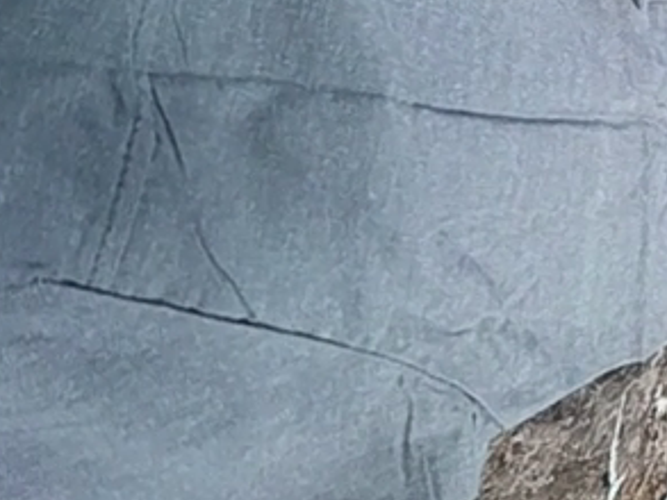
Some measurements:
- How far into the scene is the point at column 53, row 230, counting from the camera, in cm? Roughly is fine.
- 16 cm
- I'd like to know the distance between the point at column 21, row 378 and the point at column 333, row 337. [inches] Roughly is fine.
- 3 in
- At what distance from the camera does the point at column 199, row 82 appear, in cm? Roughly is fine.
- 18 cm
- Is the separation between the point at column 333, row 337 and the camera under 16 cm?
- no
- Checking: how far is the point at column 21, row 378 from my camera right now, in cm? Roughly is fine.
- 16 cm
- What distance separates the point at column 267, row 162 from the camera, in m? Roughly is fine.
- 0.19 m
